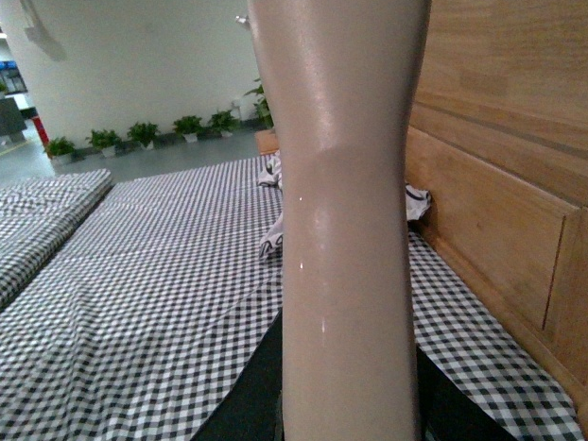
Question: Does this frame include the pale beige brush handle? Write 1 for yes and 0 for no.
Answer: 1

